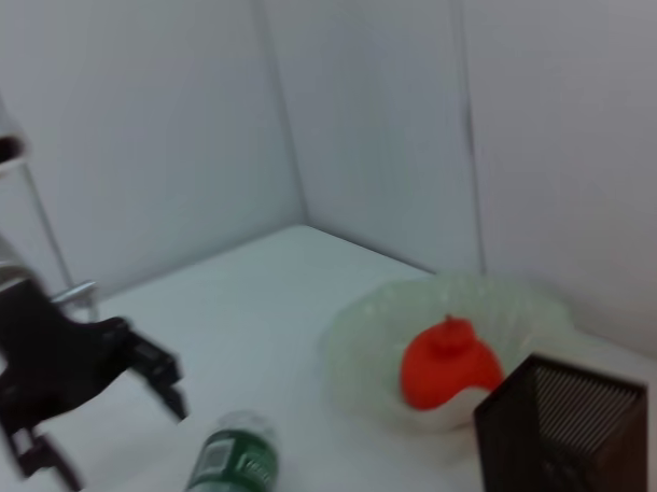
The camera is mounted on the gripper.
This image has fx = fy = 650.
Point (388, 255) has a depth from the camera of 87 cm.
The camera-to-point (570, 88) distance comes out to 53 cm.
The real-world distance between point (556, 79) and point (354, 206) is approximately 40 cm.
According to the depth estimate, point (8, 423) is 43 cm from the camera.
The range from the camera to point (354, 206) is 90 cm.
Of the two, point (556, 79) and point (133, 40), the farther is point (133, 40).
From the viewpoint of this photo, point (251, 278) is 87 cm away.
